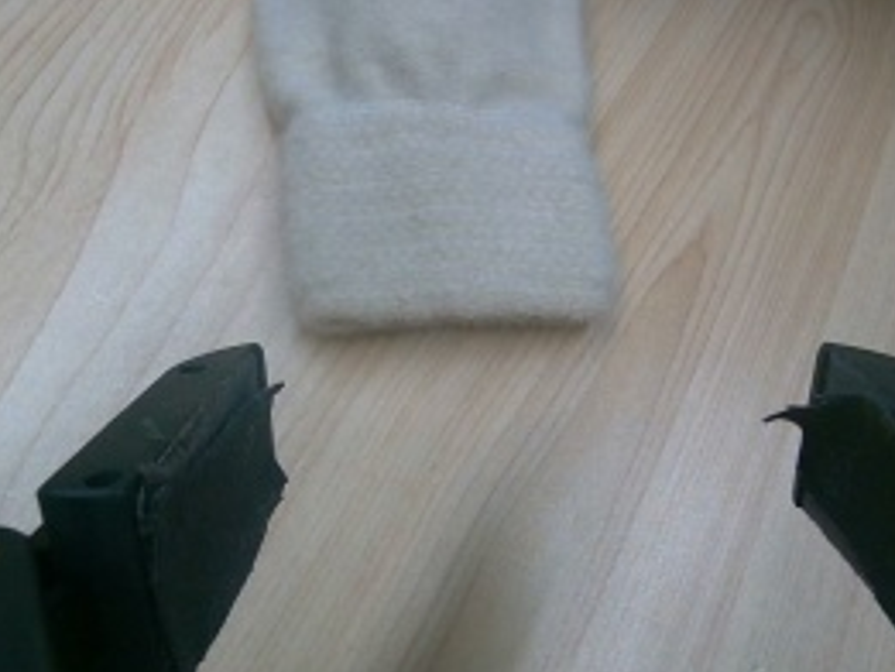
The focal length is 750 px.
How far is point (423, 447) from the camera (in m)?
0.161
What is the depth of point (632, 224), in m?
0.194
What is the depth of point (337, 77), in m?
0.175
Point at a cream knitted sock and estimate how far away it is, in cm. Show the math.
Location: (437, 156)
Opposite edges: (279, 163), (591, 154)
Apparent size = √((591 - 279)² + (163 - 154)²) = 312 px
Physical size ≈ 7.4 cm
Distance = focal length · physical size / apparent size = 750 · 7.4 / 312 = 17.8 cm
